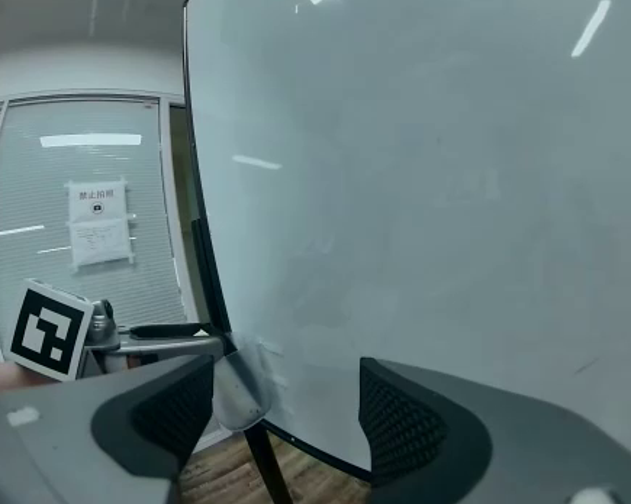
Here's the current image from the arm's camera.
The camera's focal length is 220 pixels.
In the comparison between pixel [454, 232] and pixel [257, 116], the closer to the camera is pixel [454, 232].
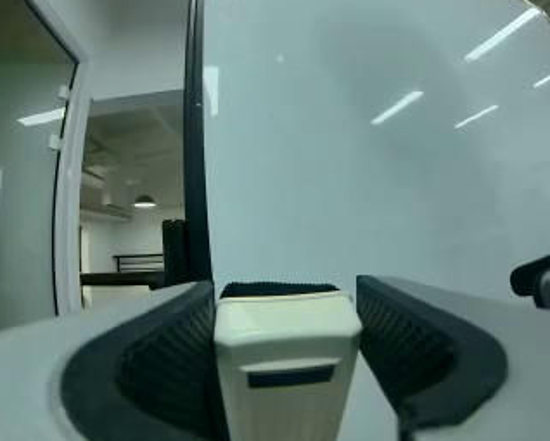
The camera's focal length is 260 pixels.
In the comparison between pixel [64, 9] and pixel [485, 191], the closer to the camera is pixel [485, 191].
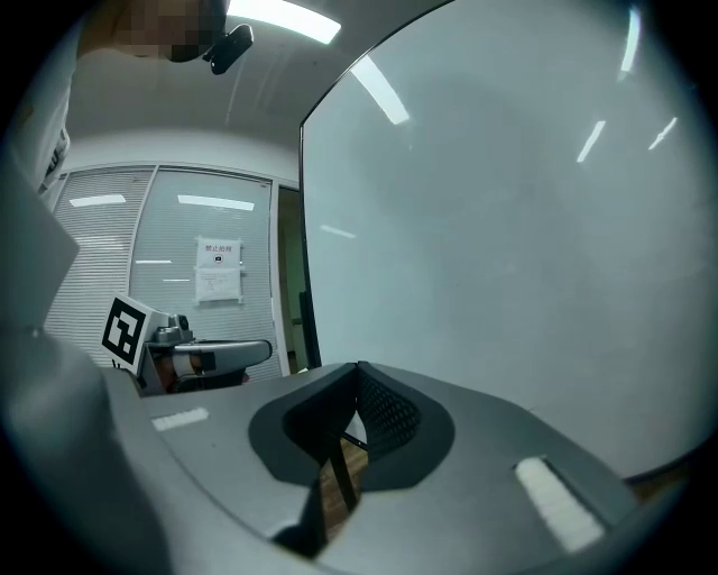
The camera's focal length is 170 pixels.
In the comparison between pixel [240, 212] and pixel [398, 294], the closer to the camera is pixel [398, 294].
